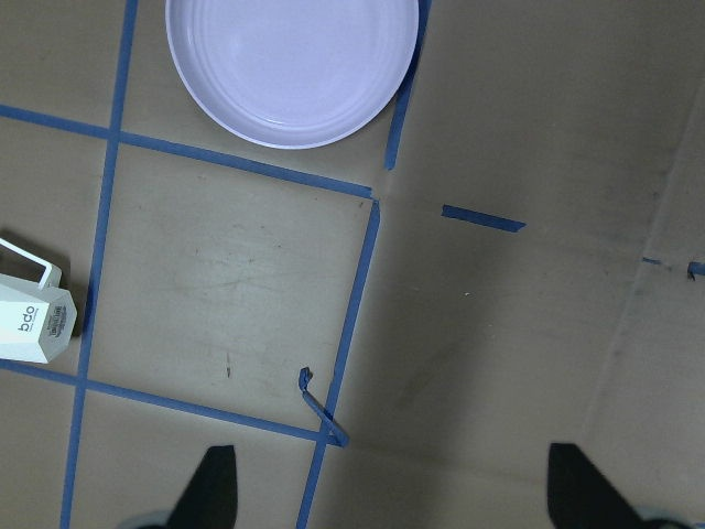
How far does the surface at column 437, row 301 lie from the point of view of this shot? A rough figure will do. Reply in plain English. The surface at column 437, row 301 sits about 47 cm away.
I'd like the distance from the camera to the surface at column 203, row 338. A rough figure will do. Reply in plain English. I'd estimate 48 cm.
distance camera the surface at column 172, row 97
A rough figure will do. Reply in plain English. I'd estimate 44 cm.
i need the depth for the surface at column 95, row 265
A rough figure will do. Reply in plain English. Maybe 47 cm.
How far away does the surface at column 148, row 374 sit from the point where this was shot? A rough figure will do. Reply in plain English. I'd say 49 cm.
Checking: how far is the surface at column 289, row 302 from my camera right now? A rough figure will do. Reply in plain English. Close to 47 cm.
